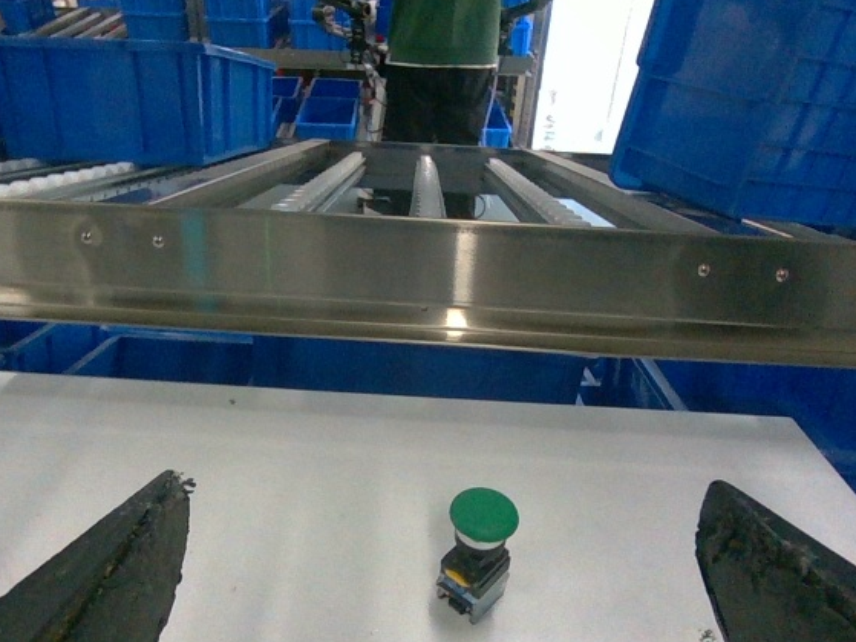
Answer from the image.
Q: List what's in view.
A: green push button, white surface, metal conveyor frame, blue bins, dark gripper fingers, a person
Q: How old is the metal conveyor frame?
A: Can't tell its age from the photo.
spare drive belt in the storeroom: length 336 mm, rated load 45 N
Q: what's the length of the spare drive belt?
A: 336 mm
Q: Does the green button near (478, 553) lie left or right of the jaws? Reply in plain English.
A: For the green button near (478, 553), it's right.
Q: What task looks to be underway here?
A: probably picking up or pressing a push button
